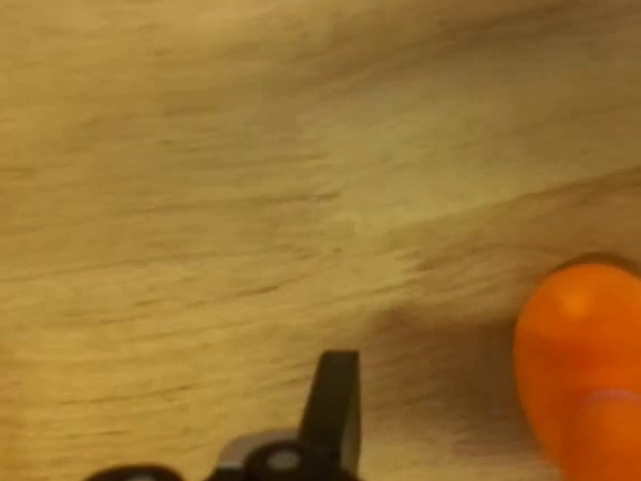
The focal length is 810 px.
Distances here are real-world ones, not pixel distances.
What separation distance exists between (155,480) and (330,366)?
0.04 meters

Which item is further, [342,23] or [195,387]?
[195,387]

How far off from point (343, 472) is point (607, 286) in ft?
0.24

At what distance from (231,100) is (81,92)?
35mm

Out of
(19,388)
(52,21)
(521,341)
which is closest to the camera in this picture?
(521,341)

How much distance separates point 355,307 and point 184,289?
41 millimetres

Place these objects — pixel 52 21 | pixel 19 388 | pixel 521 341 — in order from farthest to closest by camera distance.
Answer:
pixel 19 388, pixel 52 21, pixel 521 341

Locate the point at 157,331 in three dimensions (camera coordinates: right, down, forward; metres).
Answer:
(-0.039, 0.022, 0.202)

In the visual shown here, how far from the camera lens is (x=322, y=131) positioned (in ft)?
0.59

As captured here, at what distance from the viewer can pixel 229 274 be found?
19.4 centimetres

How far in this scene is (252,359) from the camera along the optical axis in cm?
19.8

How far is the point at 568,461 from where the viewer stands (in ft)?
0.49

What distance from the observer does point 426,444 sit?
19.3 cm

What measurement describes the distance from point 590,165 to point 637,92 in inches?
0.68

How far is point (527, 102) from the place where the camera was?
6.58 inches

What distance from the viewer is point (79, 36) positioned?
188 mm

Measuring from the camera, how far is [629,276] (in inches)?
6.28

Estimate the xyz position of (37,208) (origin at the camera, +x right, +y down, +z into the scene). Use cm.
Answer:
(-6.5, -0.7, 20.1)

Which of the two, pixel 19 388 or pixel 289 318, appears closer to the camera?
pixel 289 318

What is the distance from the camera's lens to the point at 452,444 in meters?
0.19

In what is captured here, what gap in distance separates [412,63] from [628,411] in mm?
83

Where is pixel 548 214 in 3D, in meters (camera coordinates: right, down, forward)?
(0.049, -0.006, 0.172)
